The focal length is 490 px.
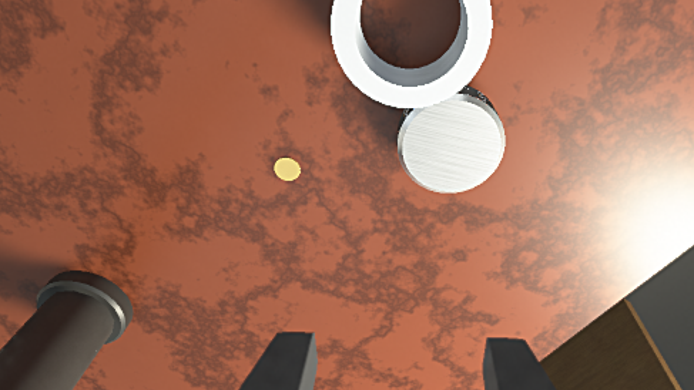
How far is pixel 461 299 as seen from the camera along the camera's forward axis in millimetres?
497

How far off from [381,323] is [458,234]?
0.458 ft

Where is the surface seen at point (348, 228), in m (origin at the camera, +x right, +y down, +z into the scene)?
(0.002, 0.032, 0.467)

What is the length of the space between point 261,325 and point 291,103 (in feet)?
0.845

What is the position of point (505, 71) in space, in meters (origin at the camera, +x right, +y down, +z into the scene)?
(0.125, -0.097, 0.381)

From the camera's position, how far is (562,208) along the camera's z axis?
0.434 metres

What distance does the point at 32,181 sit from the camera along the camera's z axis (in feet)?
1.560

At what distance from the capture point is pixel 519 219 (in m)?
0.444

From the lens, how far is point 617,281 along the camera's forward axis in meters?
0.467

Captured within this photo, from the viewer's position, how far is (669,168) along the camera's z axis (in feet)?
1.327

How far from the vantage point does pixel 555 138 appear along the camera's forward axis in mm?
403

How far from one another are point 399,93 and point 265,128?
0.433ft

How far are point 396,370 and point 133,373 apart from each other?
0.314 m

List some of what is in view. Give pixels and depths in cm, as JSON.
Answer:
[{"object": "coin", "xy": [287, 168], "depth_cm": 44.0}, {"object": "can", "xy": [451, 143], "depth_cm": 37.7}]

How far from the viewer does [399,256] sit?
0.478 m
